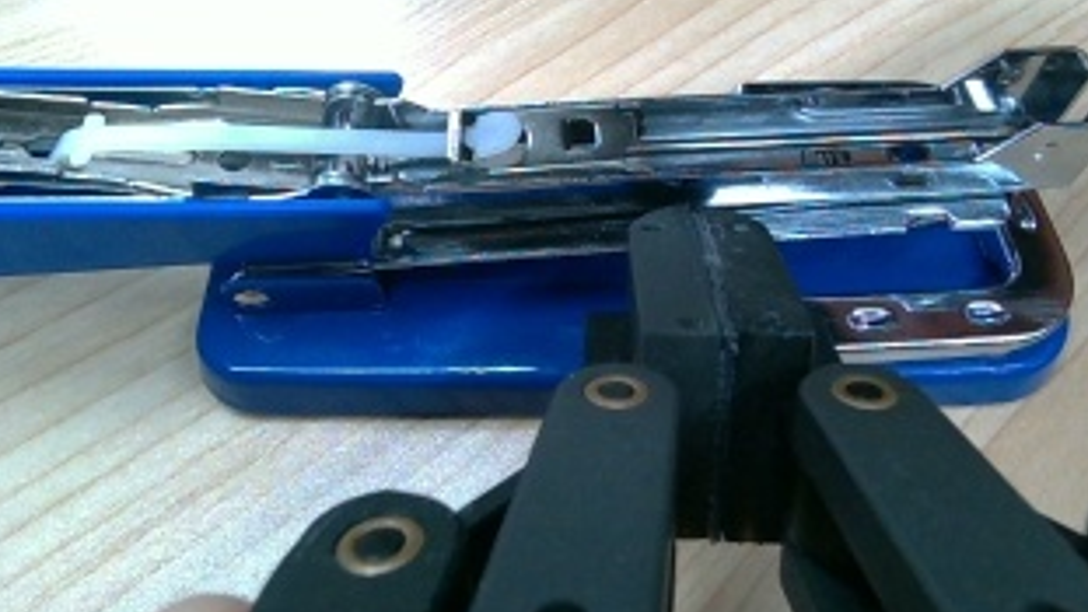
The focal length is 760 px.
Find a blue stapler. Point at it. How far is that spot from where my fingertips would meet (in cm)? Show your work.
Where the fingertips would meet: pixel (684, 306), depth: about 11.2 cm
Blue stapler: pixel (400, 225), depth: about 10.1 cm
Forward = object depth - fingertip depth = 10.1 - 11.2 = -1.1 cm
Right of the fingertips: about -3.9 cm
Down from the fingertips: about -1.1 cm
Straight-line distance = sqrt(forward^2 + right^2 + down^2) = sqrt((-1.1)^2 + (-3.9)^2 + (-1.1)^2) = 4.2 cm
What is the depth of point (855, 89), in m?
0.113
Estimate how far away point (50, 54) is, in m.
0.149
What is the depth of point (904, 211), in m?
0.113
